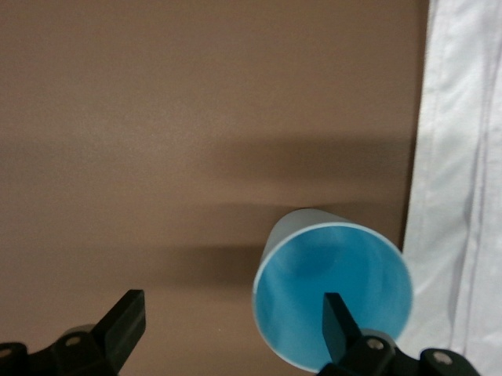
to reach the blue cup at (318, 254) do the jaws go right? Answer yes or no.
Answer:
Yes
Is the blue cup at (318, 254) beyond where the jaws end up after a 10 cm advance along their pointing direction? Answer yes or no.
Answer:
No
